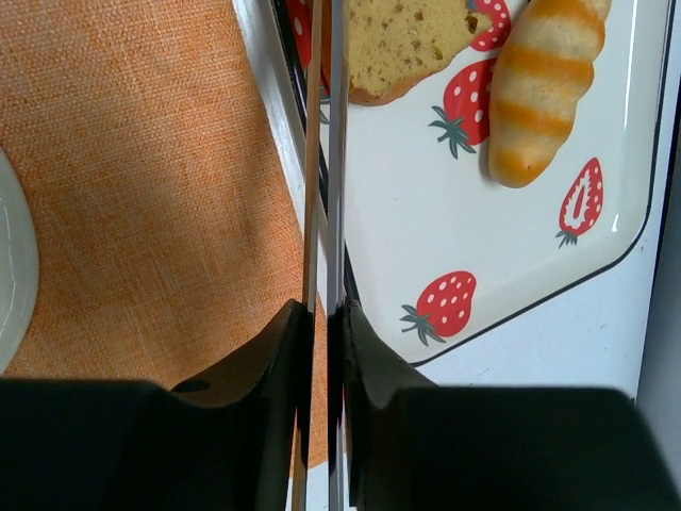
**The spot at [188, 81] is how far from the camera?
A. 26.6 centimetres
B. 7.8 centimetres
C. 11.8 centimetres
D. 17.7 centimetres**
D. 17.7 centimetres

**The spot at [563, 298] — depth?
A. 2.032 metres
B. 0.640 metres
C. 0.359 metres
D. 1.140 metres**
C. 0.359 metres

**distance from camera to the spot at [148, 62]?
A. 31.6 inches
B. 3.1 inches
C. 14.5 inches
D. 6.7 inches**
D. 6.7 inches

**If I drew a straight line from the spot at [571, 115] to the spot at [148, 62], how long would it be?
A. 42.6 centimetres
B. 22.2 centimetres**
B. 22.2 centimetres

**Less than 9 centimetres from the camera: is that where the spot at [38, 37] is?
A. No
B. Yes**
A. No

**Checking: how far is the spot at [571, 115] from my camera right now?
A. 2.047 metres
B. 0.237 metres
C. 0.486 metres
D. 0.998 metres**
B. 0.237 metres

